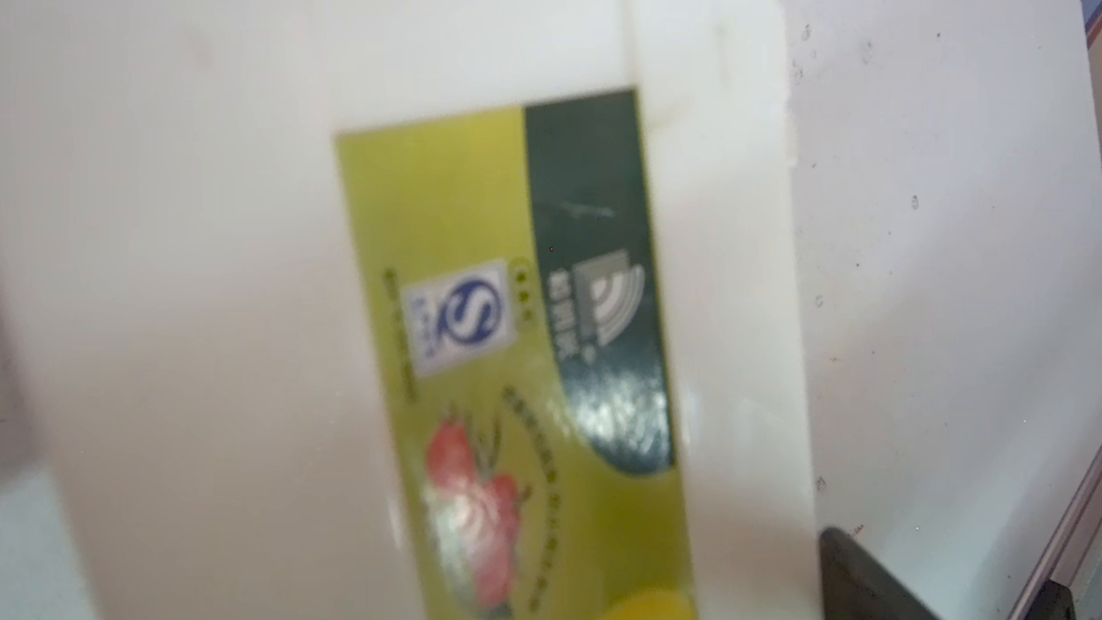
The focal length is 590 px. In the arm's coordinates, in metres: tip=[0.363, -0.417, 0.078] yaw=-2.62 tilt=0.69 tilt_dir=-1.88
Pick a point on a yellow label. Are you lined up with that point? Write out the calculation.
Yellow label: at (498, 206)
Where the gripper would land, going straight down: (527, 560)
Error right in the image ≈ -0.022 m
Error up in the image ≈ 0.053 m
Image right, in the arm's axes = (cos(yaw), sin(yaw)) = (cos(-2.62), sin(-2.62)) = (-0.867, -0.498)
Image up, in the arm's axes = (-sin(yaw), cos(yaw)) = (0.498, -0.867)
Move = error right × image right + error up × image up = -0.022 × (-0.867, -0.498) + 0.053 × (0.498, -0.867) = (0.045, -0.035) m
Target = tip + move = (0.363, -0.417) + (0.045, -0.035) = (0.408, -0.452) m
Length of the move = √(0.045² + (-0.035)²) = 0.057 m
Lined up (within 0.02 m)? 0.057 ≥ 0.02, so no
